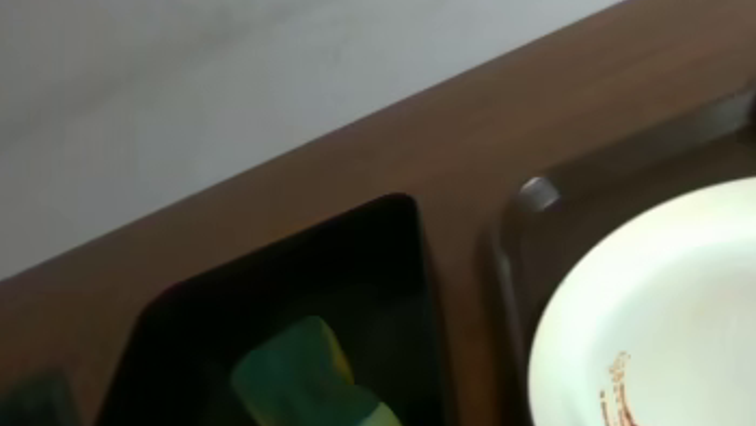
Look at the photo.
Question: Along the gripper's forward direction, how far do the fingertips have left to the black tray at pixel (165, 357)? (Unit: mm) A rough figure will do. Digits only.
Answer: 246

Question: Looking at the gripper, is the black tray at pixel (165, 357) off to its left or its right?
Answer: left

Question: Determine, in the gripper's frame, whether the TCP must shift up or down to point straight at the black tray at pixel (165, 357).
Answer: down

